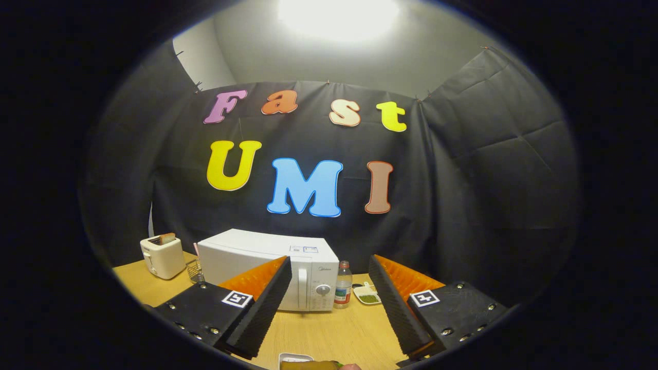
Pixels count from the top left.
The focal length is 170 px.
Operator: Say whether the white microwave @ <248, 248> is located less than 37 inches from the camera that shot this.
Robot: Yes
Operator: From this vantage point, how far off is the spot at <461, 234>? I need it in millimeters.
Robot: I'd estimate 569 millimeters.
